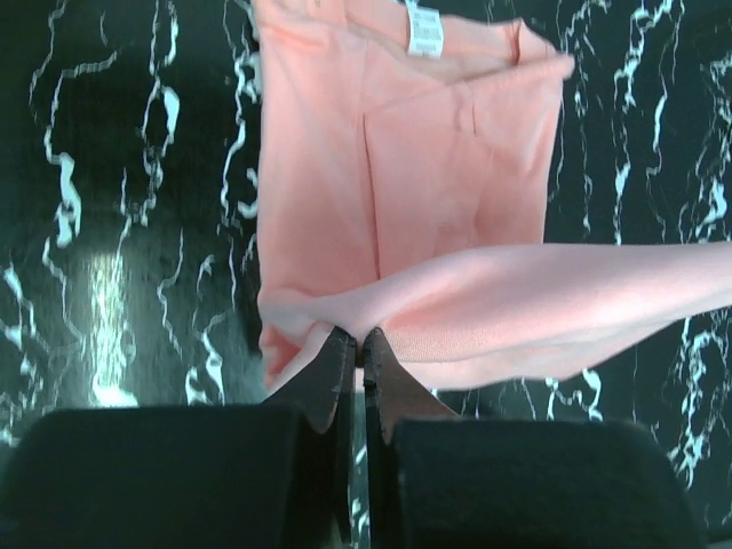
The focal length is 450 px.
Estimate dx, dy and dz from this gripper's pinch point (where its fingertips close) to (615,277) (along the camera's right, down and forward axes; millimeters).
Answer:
(107, -20, 38)

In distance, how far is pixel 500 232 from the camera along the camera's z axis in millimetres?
348

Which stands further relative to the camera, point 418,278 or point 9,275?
point 9,275

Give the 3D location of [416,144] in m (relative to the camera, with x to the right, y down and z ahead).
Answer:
(0.035, -0.096, 0.319)

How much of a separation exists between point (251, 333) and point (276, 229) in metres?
0.07

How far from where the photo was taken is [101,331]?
27.9cm

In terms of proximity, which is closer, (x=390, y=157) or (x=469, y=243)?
(x=390, y=157)

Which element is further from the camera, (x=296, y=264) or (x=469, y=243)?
(x=469, y=243)

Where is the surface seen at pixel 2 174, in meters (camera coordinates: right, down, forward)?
(-0.210, -0.060, 0.254)

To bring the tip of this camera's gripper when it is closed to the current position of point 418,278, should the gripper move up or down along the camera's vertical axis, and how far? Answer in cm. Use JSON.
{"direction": "up", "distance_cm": 1.9}

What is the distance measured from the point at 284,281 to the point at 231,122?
0.11 metres

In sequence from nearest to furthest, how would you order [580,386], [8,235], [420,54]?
1. [8,235]
2. [420,54]
3. [580,386]

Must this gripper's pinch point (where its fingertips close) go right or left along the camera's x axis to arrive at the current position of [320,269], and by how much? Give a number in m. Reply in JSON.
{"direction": "left", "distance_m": 0.030}

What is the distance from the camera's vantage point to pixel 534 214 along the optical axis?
35.8cm

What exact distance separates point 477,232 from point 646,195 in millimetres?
190

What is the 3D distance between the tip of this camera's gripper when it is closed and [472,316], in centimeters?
4.3

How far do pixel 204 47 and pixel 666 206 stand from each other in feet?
1.36

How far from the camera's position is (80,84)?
0.857 ft

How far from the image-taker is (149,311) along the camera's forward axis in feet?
0.94

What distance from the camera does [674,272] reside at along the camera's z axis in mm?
201

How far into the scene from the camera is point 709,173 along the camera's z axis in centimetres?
42.8

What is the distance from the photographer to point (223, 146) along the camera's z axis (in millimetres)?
290

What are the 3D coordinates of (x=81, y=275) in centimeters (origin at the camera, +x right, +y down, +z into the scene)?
(-17.6, -0.2, 27.2)

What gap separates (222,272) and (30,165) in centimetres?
12.5

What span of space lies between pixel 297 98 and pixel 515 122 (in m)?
0.17

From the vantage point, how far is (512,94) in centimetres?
34.0

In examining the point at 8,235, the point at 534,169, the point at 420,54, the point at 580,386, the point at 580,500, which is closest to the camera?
the point at 580,500
